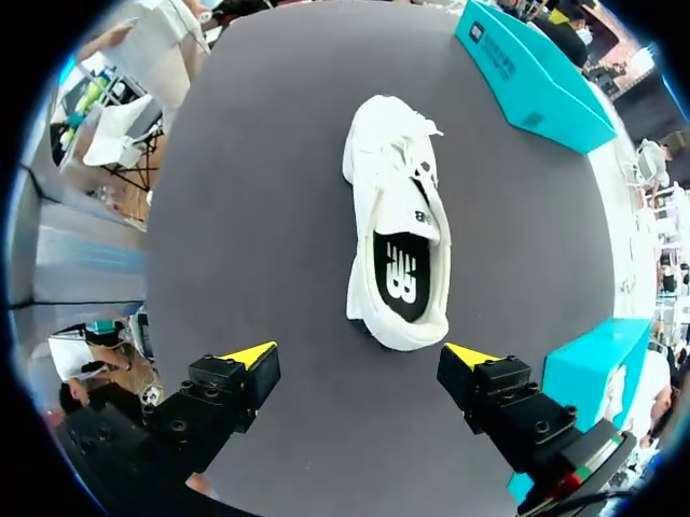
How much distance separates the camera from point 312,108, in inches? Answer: About 10.8 in
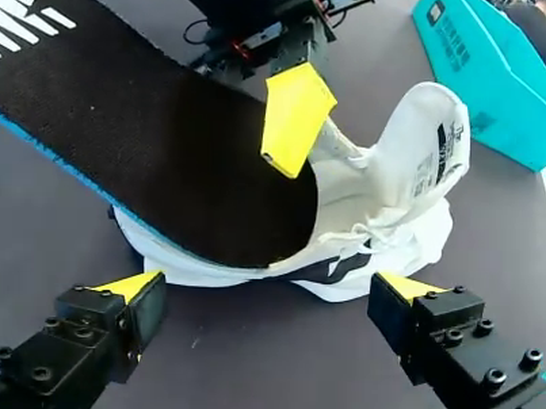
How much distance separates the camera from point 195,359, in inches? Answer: About 8.0 in
